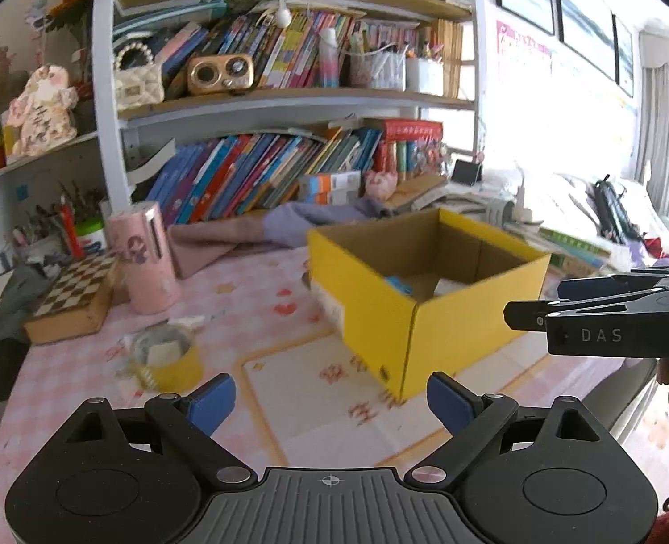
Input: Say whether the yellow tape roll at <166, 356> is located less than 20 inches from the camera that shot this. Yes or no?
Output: Yes.
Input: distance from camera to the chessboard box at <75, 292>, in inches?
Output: Roughly 17.4 inches.
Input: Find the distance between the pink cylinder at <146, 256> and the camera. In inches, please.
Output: Roughly 17.0 inches.
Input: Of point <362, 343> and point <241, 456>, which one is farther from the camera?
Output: Point <362, 343>.
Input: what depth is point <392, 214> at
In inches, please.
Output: Roughly 30.0 inches.
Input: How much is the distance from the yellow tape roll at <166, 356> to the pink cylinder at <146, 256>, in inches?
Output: Roughly 6.7 inches.
